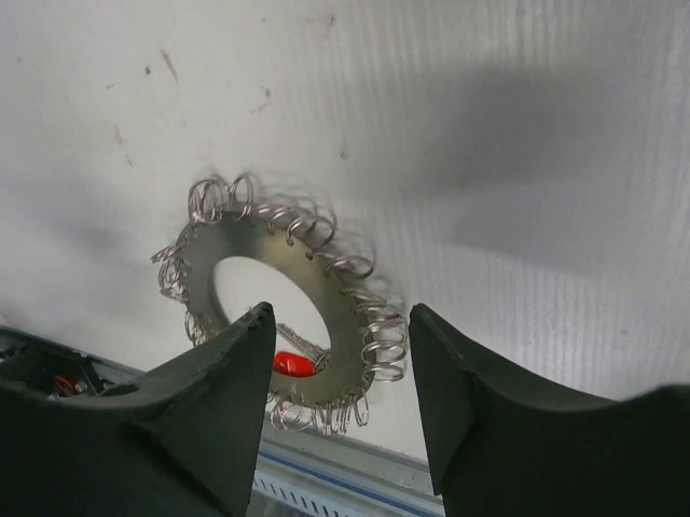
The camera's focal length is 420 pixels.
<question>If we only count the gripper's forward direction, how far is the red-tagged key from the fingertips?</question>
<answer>0.035 meters</answer>
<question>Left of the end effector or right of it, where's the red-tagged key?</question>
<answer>left</answer>
